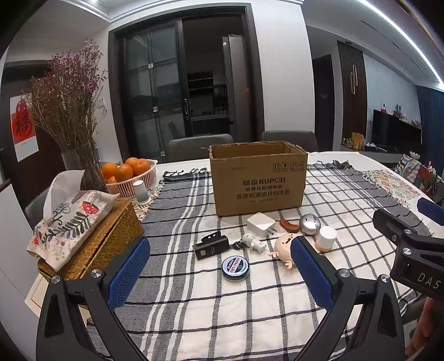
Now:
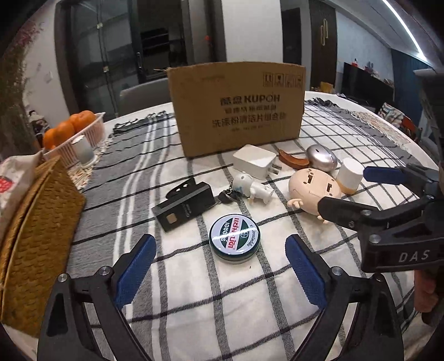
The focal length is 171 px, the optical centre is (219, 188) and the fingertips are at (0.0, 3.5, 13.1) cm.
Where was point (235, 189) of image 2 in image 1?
[243, 242]
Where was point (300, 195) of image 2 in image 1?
[278, 250]
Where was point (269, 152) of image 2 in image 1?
[271, 219]
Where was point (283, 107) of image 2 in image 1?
[287, 185]
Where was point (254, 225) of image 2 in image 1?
[247, 263]
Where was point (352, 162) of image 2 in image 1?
[327, 230]
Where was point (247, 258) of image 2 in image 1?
[239, 280]
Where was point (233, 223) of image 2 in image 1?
[235, 260]
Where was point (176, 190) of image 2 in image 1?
[208, 237]
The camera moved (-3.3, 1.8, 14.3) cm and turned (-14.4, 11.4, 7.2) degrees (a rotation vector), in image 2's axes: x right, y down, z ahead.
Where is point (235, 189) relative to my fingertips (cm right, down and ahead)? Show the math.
Match in image 1: (243, 242)
Lens distortion: small
Without the rotation = (243, 242) rotated by (14.4, -11.4, -7.2) degrees = (212, 196)
Shift in x = 212 - 235 = -23 px
Pixels from centre = 212 - 219 = -7 px
Depth = (focal length * move right - pixels from centre * move ahead) / shift = (171 * (-3.3) - (-7) * 14.3) / (-23) = (-564.3 - (-100.1)) / (-23) = -464.2 / (-23) = 20.2 cm
Right of the camera = (x - centre x) * depth / focal length = (235 - 219) * 20.2 / 171 = 1.9 cm
Down from the camera = (y - centre y) * depth / focal length = (189 - 188) * 20.2 / 171 = 0.1 cm
From the fingertips = (right, down, depth) - fingertips = (1.9, 0.1, 20.2) - (0.0, 3.5, 13.1) = (1.9, -3.4, 7.1) cm
Between the fingers? no
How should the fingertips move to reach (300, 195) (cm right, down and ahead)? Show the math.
Match in image 1: (278, 250)
Lens distortion: small
Without the rotation = (278, 250) rotated by (14.4, -11.4, -7.2) degrees = (244, 198)
Shift in x = 244 - 300 = -56 px
Pixels from centre = 244 - 219 = 25 px
Depth = (focal length * move right - pixels from centre * move ahead) / shift = (171 * (-3.3) - 25 * 14.3) / (-56) = (-564.3 - 357.5) / (-56) = -921.8 / (-56) = 16.5 cm
Right of the camera: about 8.5 cm
Down from the camera: about 0.7 cm
From the fingertips = (right, down, depth) - fingertips = (8.5, 0.7, 16.5) - (0.0, 3.5, 13.1) = (8.5, -2.8, 3.4) cm
Between the fingers? no
